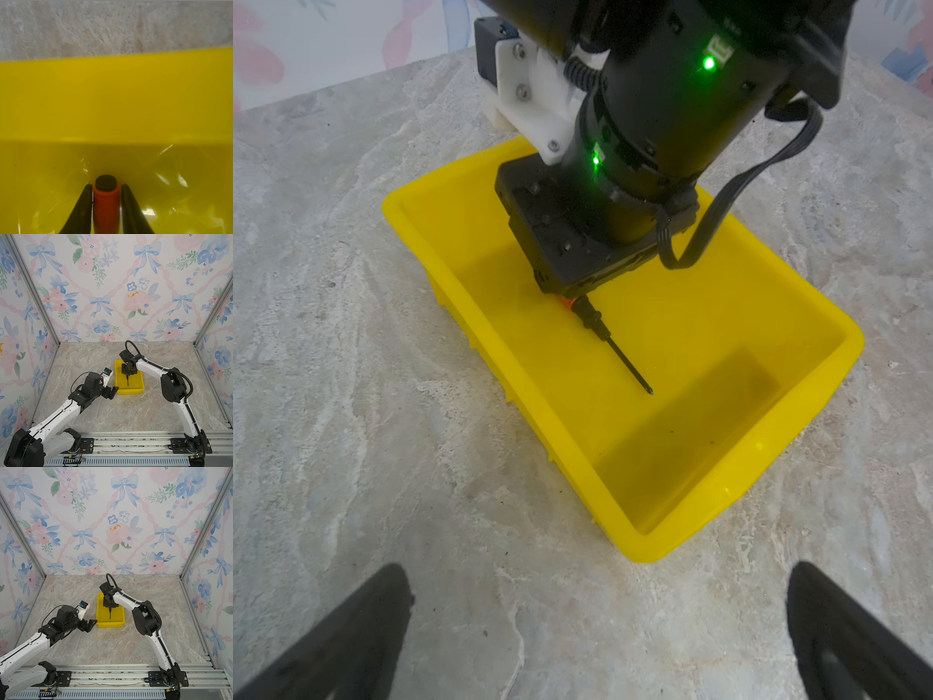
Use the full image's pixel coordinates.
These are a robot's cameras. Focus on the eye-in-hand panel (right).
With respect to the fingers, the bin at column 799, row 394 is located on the right.
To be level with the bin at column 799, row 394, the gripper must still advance 11 centimeters.
